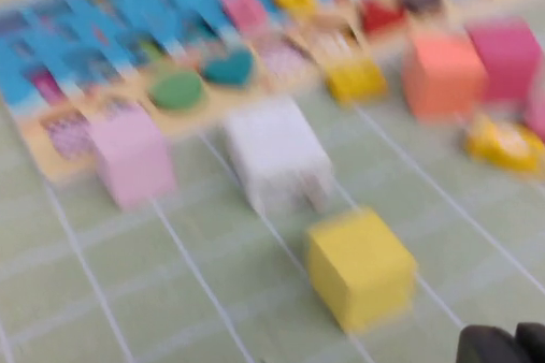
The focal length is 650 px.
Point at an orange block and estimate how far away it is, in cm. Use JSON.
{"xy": [444, 72], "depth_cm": 38.3}
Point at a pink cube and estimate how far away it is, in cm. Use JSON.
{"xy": [131, 149], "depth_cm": 34.8}
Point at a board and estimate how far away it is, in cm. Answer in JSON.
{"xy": [76, 55], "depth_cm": 45.7}
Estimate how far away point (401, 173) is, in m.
0.382
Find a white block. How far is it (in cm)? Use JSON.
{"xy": [282, 163], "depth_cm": 34.9}
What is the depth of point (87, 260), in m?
0.347
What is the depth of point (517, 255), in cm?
34.0
